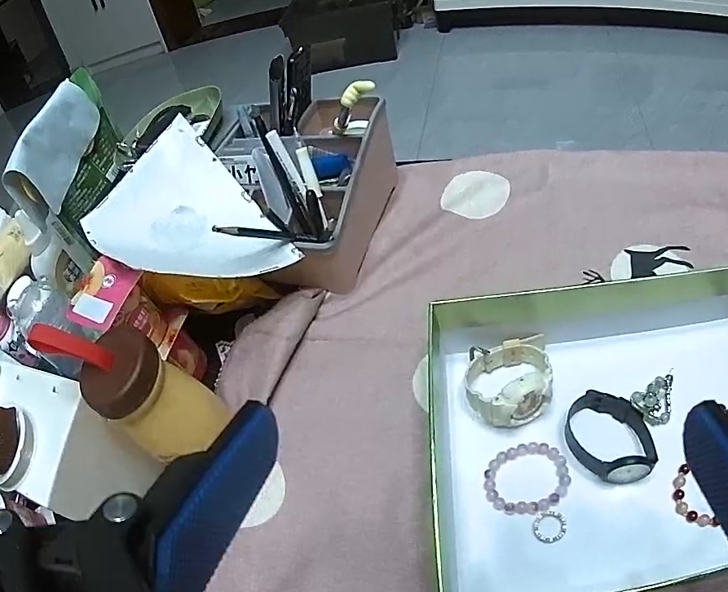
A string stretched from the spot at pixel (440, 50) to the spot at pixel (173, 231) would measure 146.5 cm.
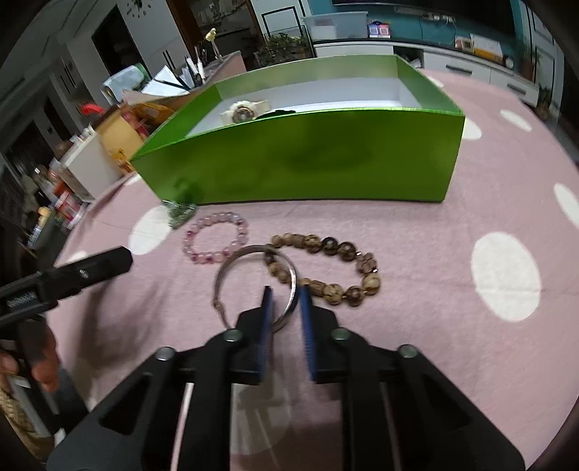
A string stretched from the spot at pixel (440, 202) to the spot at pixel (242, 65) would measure 52.7 cm.
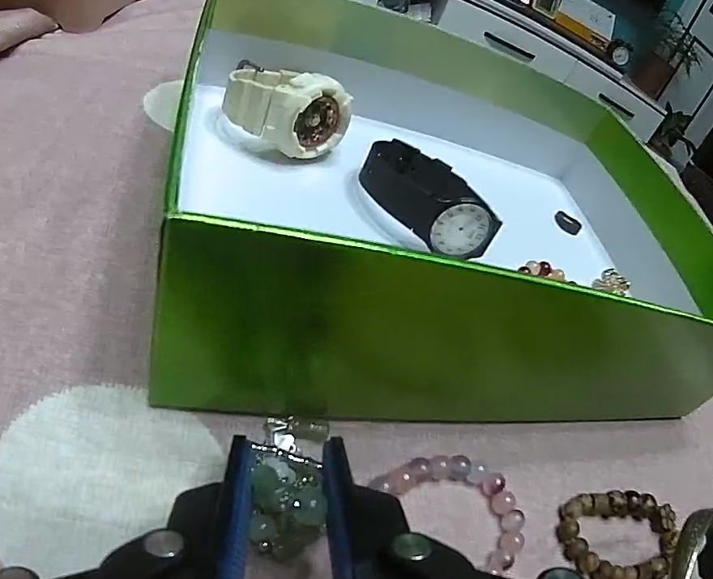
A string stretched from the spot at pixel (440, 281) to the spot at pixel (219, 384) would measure 6.4 cm.
